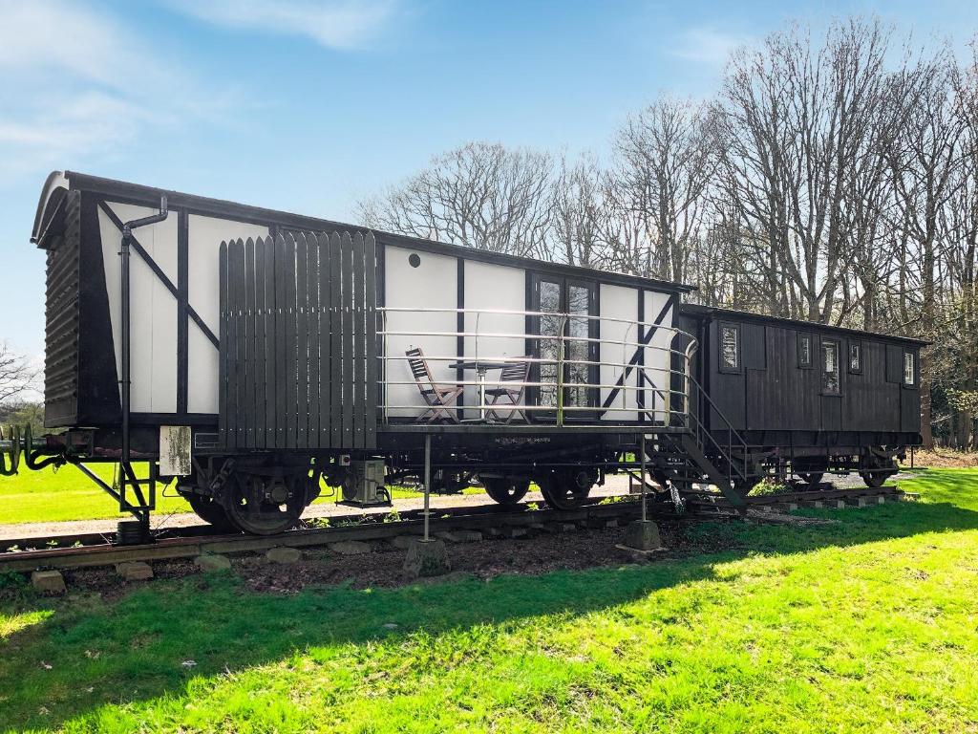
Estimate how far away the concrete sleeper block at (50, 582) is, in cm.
665.6
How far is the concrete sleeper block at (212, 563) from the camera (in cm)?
759.0
